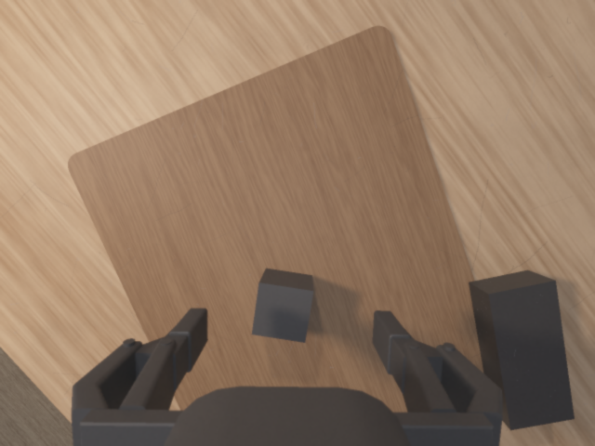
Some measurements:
The block near 283,305 to the spot at pixel 516,250, how far?
a: 3.4 in b: 7.3 in
b: 7.3 in
What depth does the camera see the spot at pixel 516,250 at?
a: 9.3 in b: 21.8 in c: 6.1 in d: 14.3 in
a: 9.3 in
I'd like the distance from the camera to the spot at pixel 175,229.
a: 18.5 in b: 36.3 in c: 71.1 in d: 9.4 in
d: 9.4 in
What's the camera depth reading for the block near 283,305?
a: 8.1 in b: 4.9 in c: 22.3 in d: 13.5 in
a: 8.1 in
Camera distance of the spot at pixel 96,182?
a: 14.1 in b: 6.2 in c: 4.1 in d: 9.3 in
d: 9.3 in
